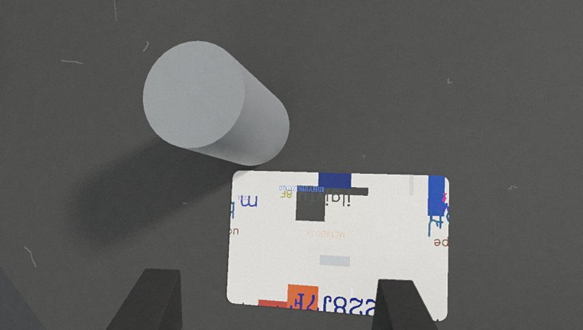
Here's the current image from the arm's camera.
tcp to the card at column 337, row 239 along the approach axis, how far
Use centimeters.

6.9

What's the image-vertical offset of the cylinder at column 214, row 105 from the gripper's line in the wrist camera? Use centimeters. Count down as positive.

-3.9

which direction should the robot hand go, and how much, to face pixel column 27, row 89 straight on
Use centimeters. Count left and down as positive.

[12.1, -2.5]

